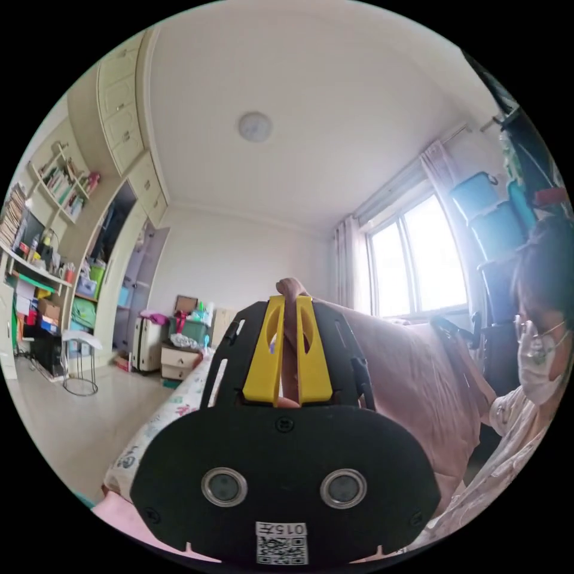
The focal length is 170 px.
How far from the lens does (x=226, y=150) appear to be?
2.315 meters

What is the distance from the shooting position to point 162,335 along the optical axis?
8.446ft

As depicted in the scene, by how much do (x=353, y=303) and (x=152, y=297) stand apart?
427.4 centimetres

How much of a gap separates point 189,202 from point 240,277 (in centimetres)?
259.1

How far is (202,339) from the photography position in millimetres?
2680

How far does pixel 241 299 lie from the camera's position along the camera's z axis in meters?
3.625

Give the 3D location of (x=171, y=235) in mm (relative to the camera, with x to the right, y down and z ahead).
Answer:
(-2924, -1387, 3318)

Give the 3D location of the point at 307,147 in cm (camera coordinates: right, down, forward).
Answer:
(26.5, -248.2, 221.2)

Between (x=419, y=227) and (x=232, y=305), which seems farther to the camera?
(x=232, y=305)

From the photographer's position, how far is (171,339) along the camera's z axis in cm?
238.6

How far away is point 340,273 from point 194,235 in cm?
362.5

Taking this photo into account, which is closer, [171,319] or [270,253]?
[171,319]

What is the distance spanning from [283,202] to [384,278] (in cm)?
283.1

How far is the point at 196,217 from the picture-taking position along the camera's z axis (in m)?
3.631

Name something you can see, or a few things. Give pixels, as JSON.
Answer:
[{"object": "person", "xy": [539, 371]}, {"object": "brown hoodie", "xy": [406, 371]}, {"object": "window", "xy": [418, 263]}]

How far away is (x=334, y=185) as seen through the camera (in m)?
2.937

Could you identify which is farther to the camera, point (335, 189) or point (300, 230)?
point (300, 230)

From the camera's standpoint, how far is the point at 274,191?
3289 millimetres
